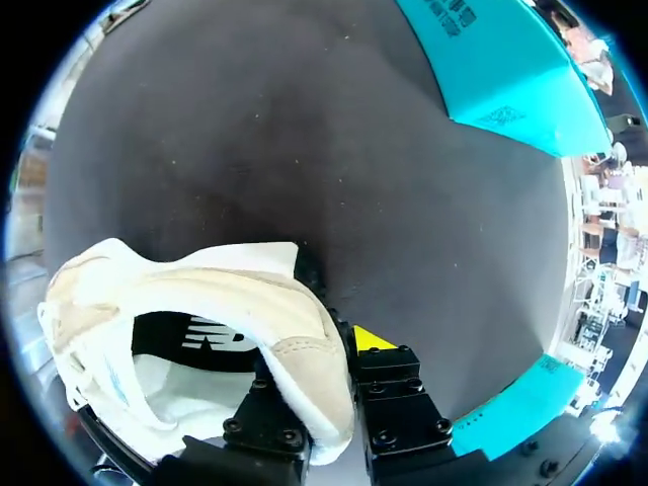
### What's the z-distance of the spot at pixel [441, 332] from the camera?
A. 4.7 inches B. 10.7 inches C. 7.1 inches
C

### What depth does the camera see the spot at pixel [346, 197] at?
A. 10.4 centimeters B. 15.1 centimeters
B

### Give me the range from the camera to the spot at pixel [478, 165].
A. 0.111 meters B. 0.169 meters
B

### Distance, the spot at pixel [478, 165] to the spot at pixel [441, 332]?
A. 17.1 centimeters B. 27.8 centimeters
A

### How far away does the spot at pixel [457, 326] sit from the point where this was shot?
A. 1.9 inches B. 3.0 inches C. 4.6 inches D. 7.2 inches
D

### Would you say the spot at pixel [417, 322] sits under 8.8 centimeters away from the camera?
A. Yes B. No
B

